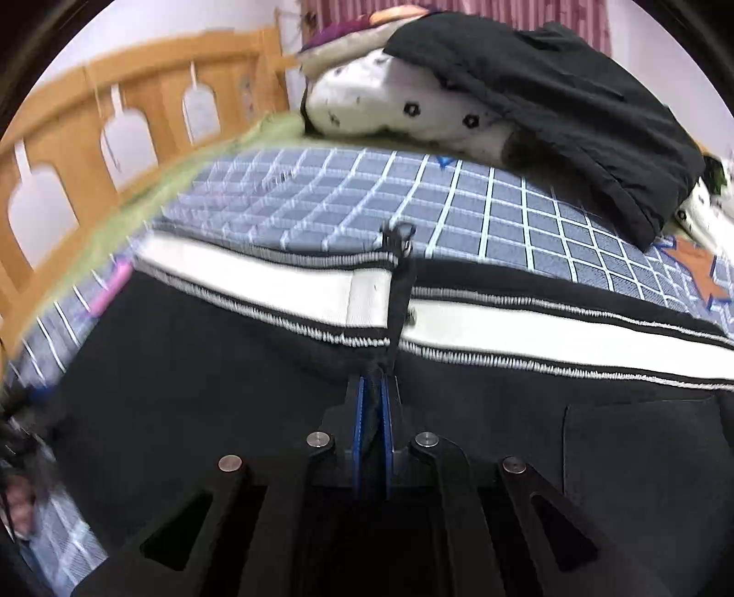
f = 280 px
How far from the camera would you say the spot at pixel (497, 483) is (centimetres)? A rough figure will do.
6

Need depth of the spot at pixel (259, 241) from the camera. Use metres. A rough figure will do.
0.25

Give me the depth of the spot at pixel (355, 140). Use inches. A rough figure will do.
18

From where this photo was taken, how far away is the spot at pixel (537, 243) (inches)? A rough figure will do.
9

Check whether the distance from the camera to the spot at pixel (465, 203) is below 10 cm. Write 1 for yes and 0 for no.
0

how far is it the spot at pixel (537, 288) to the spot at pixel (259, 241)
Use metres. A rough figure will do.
0.23

